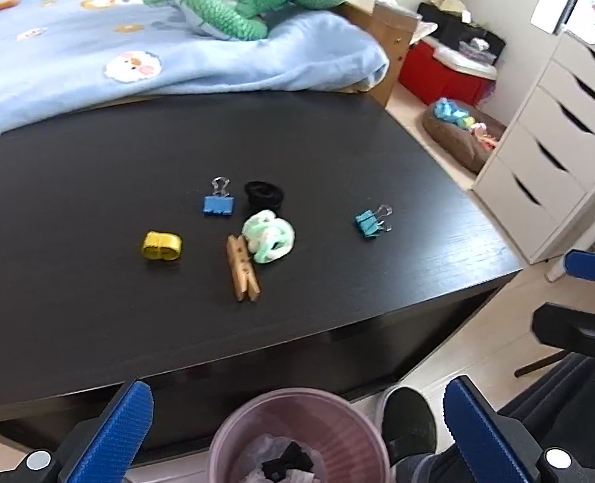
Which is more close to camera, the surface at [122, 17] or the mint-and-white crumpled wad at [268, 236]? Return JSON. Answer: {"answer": "mint-and-white crumpled wad at [268, 236]"}
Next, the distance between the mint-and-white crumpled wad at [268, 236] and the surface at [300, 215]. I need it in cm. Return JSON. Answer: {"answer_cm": 7.3}
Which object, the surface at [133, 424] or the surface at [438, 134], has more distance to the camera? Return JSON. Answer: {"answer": "surface at [438, 134]"}
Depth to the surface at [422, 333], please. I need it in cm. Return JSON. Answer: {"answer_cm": 47.0}
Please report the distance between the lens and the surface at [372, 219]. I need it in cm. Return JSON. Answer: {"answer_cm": 34.9}
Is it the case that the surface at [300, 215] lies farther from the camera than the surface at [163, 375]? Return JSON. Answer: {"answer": true}
